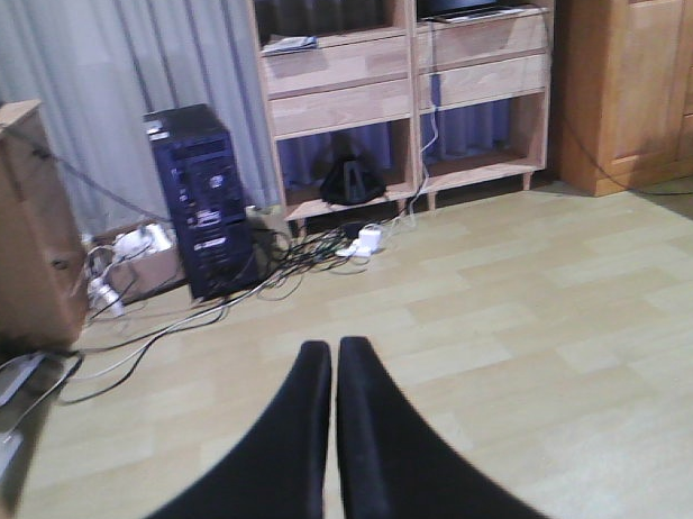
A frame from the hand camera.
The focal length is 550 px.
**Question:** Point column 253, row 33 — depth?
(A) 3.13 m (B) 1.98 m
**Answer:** (B)

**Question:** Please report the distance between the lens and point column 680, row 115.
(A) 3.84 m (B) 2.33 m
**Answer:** (B)

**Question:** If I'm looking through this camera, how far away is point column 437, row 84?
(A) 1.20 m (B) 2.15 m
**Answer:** (B)

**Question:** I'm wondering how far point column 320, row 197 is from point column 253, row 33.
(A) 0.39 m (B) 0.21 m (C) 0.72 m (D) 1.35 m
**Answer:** (C)

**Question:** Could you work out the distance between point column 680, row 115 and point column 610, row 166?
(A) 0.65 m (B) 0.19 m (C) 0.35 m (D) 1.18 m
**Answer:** (C)

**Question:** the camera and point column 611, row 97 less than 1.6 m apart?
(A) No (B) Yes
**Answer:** (A)

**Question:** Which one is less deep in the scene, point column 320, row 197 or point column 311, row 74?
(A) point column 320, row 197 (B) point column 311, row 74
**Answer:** (B)

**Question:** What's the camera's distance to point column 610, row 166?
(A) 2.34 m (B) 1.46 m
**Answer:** (A)

